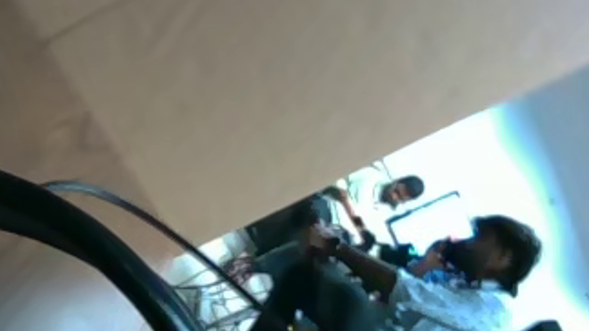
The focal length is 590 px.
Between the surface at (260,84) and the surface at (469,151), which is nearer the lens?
The surface at (260,84)
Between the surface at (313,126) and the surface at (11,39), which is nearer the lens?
The surface at (11,39)
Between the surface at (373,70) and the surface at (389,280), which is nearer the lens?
The surface at (373,70)
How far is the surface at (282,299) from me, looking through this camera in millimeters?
2077 millimetres
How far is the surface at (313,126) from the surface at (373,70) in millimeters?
122 millimetres
